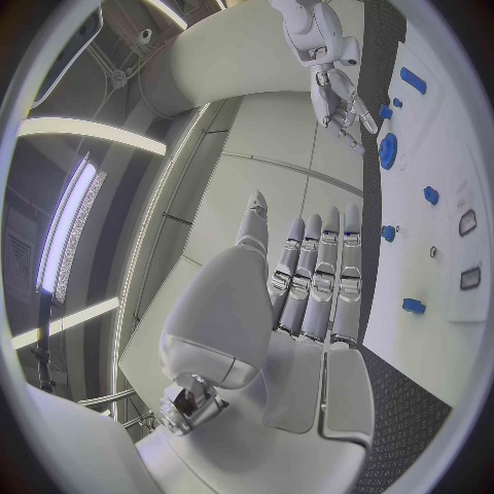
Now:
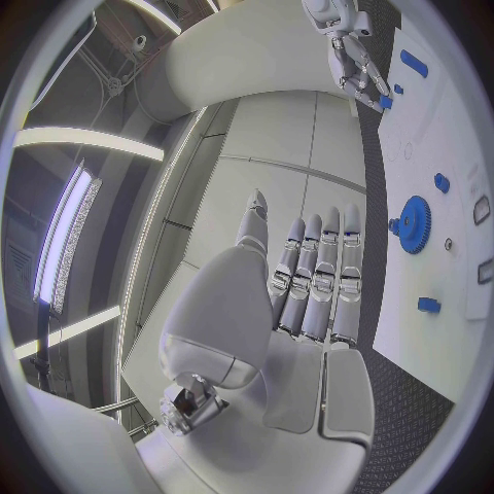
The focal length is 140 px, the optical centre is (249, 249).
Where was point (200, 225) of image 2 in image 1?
[200, 221]
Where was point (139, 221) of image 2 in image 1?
[139, 214]
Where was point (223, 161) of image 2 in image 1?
[225, 158]
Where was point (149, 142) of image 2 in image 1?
[152, 136]
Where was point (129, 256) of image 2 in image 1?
[128, 249]
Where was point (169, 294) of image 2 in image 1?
[168, 288]
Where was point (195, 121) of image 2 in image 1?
[197, 117]
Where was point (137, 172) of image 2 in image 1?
[138, 165]
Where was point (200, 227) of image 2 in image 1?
[200, 223]
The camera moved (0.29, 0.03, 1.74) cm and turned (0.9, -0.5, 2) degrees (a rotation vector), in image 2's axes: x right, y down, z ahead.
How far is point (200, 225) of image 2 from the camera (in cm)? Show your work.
Same point in image 1: (200, 221)
Lens distortion: small
With the camera's turn undone = (200, 221) rotated by (-0.9, 0.5, -2) degrees = (201, 225)
Parallax in x = 201 − 200 = 1 px, too small to triangulate
Estimated depth ≈ 116.9 cm
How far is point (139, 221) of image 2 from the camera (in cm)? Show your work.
Same point in image 1: (139, 214)
Lens distortion: too large to triangulate
Estimated depth ≈ 158.4 cm
